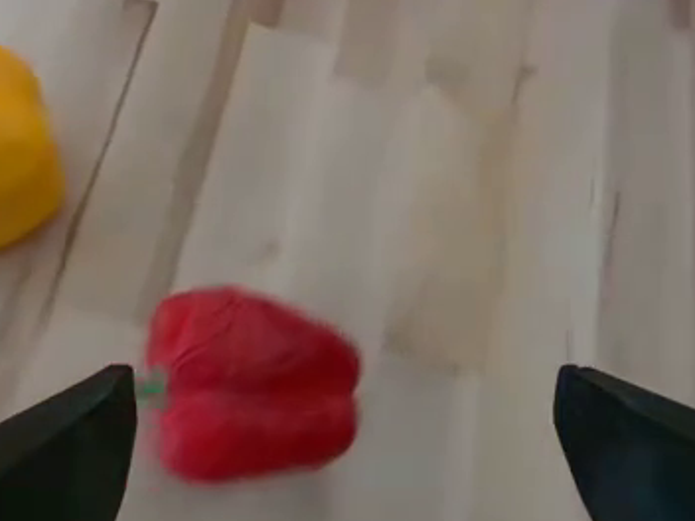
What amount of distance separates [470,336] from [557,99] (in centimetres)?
13.1

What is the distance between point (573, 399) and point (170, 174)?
21.0 centimetres

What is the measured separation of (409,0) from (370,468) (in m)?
0.23

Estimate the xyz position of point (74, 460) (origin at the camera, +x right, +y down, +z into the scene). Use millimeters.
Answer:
(-35, 26, 78)

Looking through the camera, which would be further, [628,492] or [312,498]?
[312,498]

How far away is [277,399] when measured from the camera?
195mm

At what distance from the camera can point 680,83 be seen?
1.109 feet

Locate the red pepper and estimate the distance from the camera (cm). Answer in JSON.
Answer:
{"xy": [249, 383], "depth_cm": 19.1}

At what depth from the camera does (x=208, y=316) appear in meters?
0.19

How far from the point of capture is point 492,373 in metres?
0.27

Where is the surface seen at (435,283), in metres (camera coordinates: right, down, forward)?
(0.036, 0.010, 0.276)

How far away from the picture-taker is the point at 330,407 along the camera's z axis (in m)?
0.21

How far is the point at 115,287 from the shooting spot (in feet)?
0.82

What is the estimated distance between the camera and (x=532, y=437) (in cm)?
26.0

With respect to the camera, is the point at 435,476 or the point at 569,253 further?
the point at 569,253

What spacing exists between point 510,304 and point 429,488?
0.09 metres

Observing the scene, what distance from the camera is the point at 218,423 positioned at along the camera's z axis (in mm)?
184
